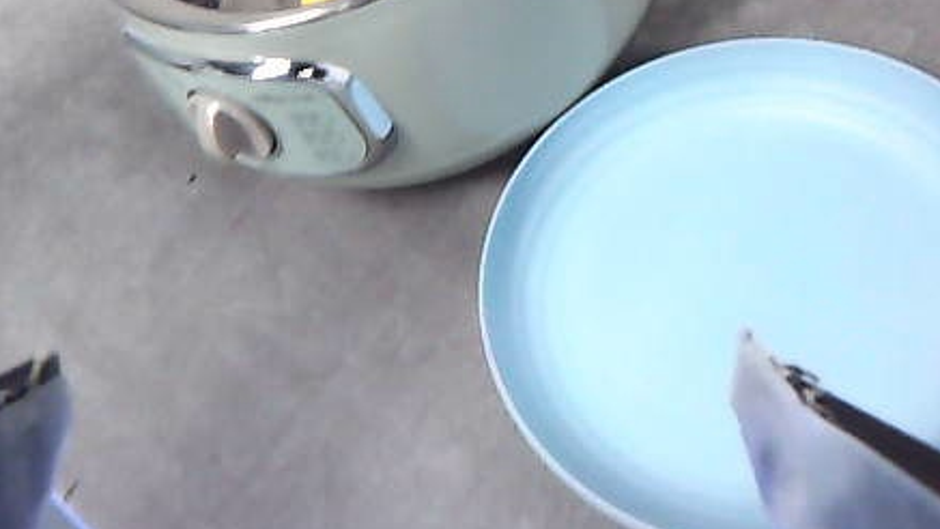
gripper to the round knob at <229, 130>: go left or go right?
Left.
The plate at <807, 194>: still ahead of the fingertips after they advance 100 mm in the direction they face? Write 1 for yes and 0 for no.
1
is the gripper right of the plate at <807, 194>
Write 1 for yes and 0 for no.
0
How far must the jaws travel forward to reach the level of the round knob at <229, 130>? Roughly is fine.
252 mm.
